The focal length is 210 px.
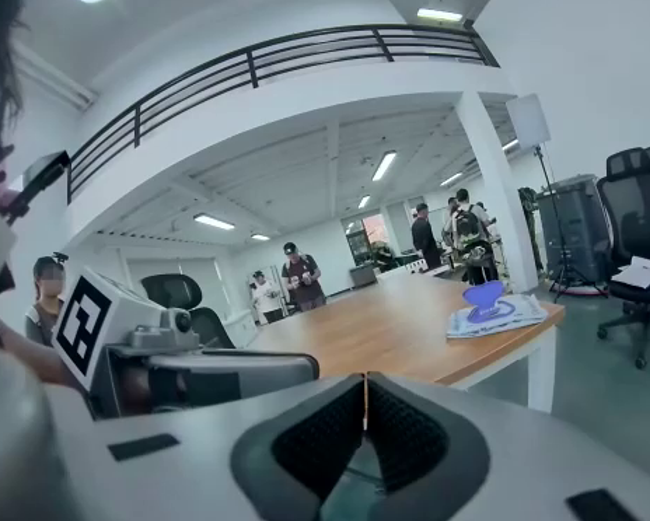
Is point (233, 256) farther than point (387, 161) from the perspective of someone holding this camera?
Yes

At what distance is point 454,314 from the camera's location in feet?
1.552

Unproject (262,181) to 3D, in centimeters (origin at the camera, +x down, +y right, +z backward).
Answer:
(-133.7, -107.8, -351.9)

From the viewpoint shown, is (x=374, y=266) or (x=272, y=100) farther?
(x=374, y=266)

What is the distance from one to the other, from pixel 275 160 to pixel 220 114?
1.211 m

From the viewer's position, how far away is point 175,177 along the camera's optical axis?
2283 millimetres

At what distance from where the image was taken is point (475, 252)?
1853mm

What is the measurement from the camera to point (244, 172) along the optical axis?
3.065 meters

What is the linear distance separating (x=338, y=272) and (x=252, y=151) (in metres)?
3.466

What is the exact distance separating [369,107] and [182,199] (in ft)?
9.935

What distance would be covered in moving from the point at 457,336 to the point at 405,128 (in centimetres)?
351.6

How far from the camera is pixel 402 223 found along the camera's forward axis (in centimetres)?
495.1

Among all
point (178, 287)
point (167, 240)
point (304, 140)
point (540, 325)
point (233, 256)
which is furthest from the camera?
point (233, 256)

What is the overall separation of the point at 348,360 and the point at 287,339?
1.417ft

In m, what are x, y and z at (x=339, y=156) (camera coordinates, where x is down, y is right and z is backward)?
(-1.789, 0.212, -3.445)

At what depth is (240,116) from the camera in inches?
71.27

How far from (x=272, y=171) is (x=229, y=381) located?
3600 mm

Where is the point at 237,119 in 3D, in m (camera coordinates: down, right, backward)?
(-1.335, -0.873, -1.813)

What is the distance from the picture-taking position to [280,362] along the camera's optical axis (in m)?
0.127

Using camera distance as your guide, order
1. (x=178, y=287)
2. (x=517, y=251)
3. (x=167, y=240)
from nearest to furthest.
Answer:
(x=178, y=287) → (x=517, y=251) → (x=167, y=240)

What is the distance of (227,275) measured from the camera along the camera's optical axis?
5424mm

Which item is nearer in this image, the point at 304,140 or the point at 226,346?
the point at 226,346

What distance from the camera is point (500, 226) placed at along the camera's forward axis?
1.865 metres
